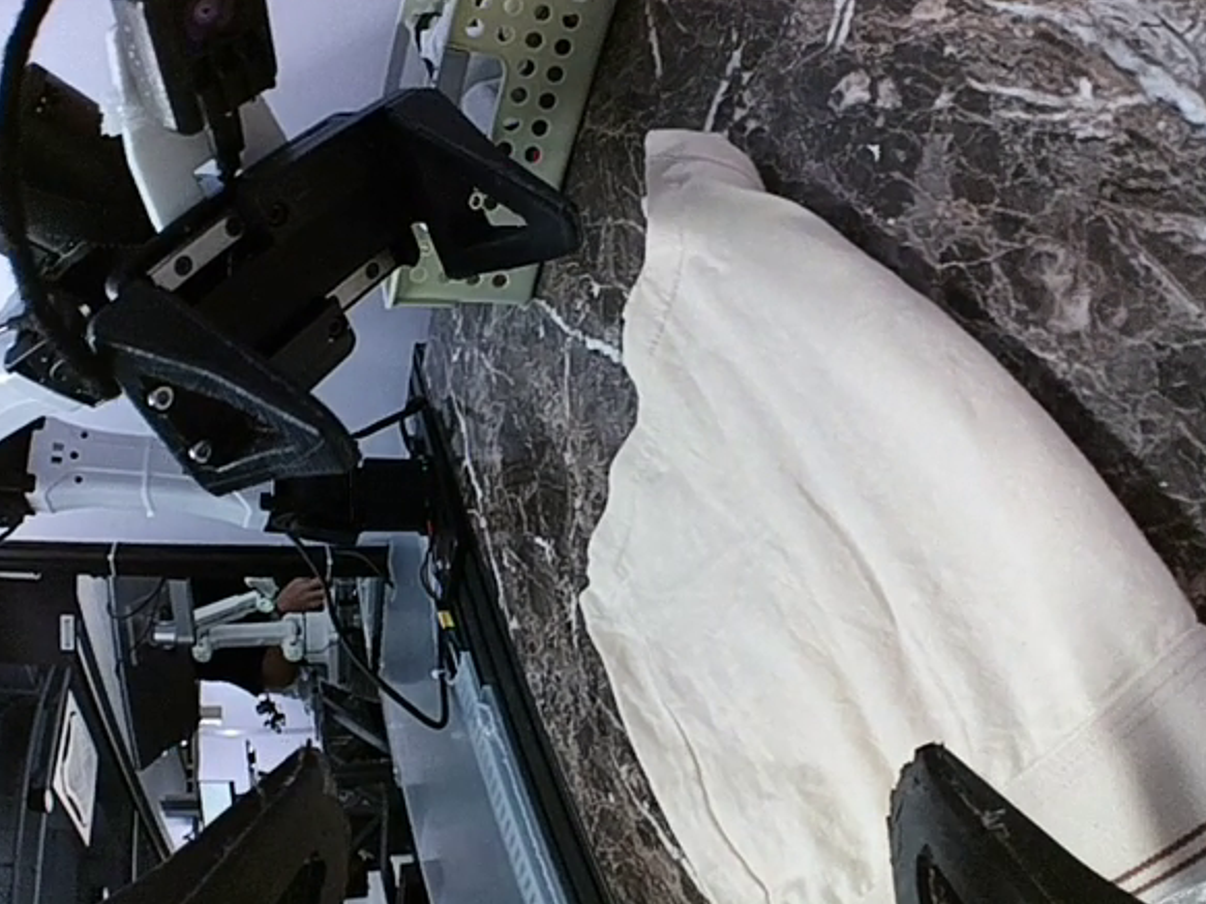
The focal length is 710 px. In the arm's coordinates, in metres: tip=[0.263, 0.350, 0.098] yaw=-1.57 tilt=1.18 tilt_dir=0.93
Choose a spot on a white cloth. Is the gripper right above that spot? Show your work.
White cloth: pixel (861, 559)
Spot straight below the gripper: (956, 736)
Error right in the image ≈ -0.028 m
Error up in the image ≈ 0.039 m
Image right, in the arm's axes = (cos(yaw), sin(yaw)) = (cos(-1.57), sin(-1.57)) = (0.001, -1.000)
Image up, in the arm's axes = (-sin(yaw), cos(yaw)) = (1.000, 0.001)
Move = error right * image right + error up * image up = -0.028 * (0.001, -1.000) + 0.039 * (1.000, 0.001) = (0.039, 0.028) m
Goal = tip + move = (0.263, 0.350) + (0.039, 0.028) = (0.302, 0.378) m
Length of the move = sqrt(0.039^2 + 0.028^2) = 0.048 m
Lined up (within 0.02 m)? 0.048 >= 0.02, so no
